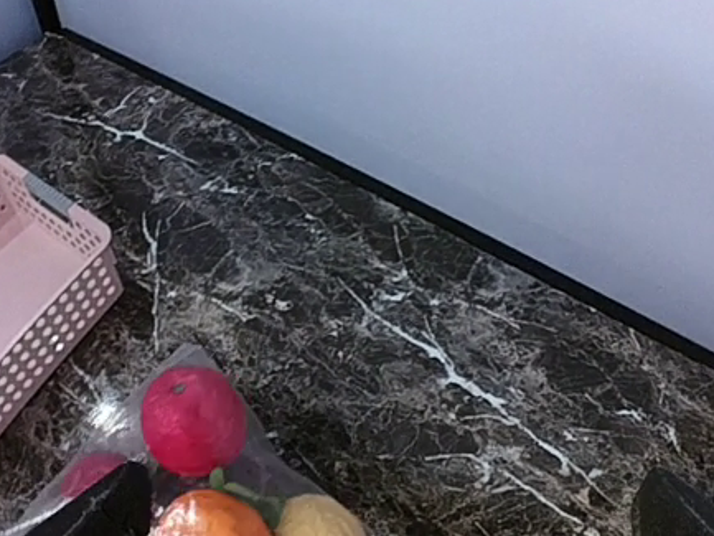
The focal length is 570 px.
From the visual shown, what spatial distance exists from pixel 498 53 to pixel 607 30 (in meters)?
0.101

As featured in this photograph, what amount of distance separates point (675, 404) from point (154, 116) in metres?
0.681

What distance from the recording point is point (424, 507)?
16.72 inches

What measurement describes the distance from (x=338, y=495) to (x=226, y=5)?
0.524 m

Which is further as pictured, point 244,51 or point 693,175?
point 244,51

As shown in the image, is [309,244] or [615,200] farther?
[309,244]

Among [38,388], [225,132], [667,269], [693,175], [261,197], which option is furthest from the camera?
[225,132]

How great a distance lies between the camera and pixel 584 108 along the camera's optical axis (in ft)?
1.431

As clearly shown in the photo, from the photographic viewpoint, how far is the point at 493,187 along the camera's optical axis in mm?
555

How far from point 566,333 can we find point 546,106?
0.218m

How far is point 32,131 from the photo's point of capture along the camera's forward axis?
0.651 metres

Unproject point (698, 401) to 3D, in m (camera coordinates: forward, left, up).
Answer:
(0.479, -0.334, -0.139)

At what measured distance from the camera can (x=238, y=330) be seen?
1.671 ft

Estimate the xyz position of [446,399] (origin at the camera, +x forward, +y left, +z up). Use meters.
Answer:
(0.480, -0.076, -0.115)

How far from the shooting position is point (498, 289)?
54.8 centimetres

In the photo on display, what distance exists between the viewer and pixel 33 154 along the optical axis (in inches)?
24.71

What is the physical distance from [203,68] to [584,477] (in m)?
0.642

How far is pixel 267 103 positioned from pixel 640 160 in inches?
17.09

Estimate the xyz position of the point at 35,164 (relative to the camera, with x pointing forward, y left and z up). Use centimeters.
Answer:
(61.8, 40.2, 12.1)

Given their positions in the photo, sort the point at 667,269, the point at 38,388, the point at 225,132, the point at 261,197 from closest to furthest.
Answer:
the point at 38,388 → the point at 667,269 → the point at 261,197 → the point at 225,132

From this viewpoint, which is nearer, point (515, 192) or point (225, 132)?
point (515, 192)

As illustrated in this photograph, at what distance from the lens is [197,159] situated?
24.84 inches

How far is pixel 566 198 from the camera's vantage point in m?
0.513
